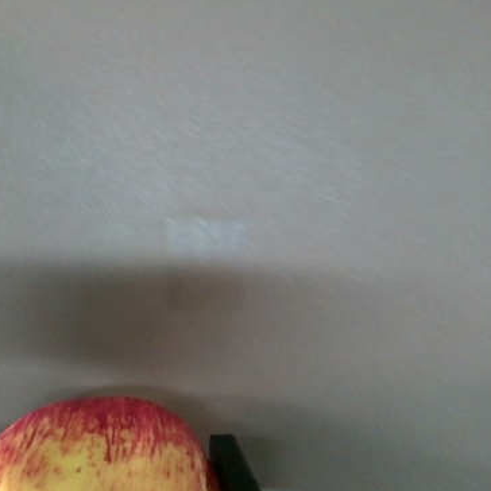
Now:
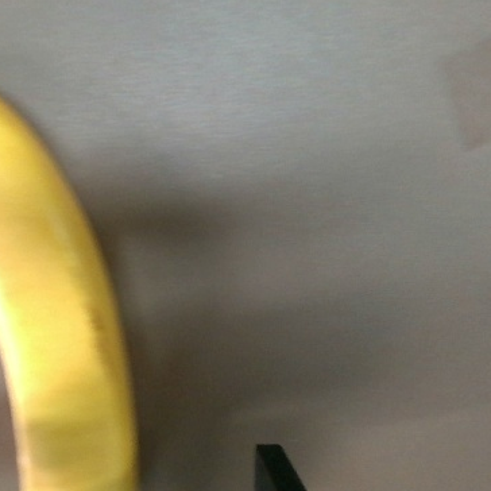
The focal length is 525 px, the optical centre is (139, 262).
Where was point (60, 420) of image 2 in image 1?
out of view
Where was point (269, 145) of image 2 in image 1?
out of view
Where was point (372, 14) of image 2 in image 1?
[126, 155]
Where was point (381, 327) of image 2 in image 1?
hidden
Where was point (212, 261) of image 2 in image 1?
out of view
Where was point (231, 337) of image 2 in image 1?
out of view
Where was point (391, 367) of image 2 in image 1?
hidden
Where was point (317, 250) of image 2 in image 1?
[7, 345]
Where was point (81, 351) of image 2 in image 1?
out of view
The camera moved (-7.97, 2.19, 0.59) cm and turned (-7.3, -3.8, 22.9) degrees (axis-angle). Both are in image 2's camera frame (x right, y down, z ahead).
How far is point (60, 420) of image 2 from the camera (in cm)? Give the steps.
Same point in image 1: out of view, so can't triangulate
Estimated depth ~ 14.9 cm
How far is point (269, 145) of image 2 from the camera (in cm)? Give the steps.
Same point in image 1: out of view, so can't triangulate
Estimated depth ~ 16.3 cm
